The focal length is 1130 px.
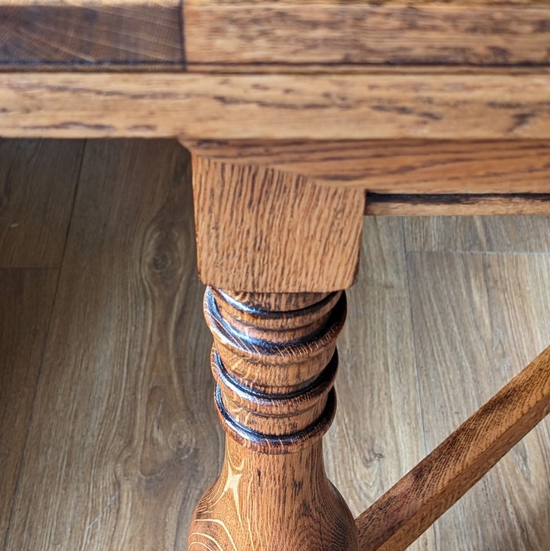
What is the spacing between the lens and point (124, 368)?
1061mm

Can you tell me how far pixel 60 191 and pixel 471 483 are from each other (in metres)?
0.61

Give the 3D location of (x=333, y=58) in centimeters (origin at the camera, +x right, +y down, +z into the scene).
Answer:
(2, -8, 40)

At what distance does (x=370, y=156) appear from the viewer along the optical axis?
1.48ft

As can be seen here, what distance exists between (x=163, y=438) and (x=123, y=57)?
25.4 inches

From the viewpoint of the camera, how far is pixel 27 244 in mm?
1187

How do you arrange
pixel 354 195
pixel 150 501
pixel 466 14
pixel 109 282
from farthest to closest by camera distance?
pixel 109 282, pixel 150 501, pixel 354 195, pixel 466 14

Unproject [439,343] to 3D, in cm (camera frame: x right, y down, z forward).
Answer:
(16, 6, 109)

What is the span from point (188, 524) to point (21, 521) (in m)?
0.14

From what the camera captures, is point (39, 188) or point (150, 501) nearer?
point (150, 501)

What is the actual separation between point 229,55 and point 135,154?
3.00ft

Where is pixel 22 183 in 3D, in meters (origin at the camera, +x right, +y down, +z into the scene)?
(-0.28, -0.10, 1.26)

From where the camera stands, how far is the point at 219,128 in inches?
16.7

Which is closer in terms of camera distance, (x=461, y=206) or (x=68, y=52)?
(x=68, y=52)

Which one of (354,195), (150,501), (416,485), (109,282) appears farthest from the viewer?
(109,282)

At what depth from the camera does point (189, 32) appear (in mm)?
400

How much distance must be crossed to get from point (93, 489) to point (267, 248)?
540mm

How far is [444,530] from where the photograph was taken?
957 mm

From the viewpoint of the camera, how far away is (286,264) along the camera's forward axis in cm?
50

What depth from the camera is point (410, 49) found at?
0.40 meters

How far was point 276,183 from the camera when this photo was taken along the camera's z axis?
46cm

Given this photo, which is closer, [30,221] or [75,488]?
[75,488]

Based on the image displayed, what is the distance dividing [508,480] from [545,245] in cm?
31
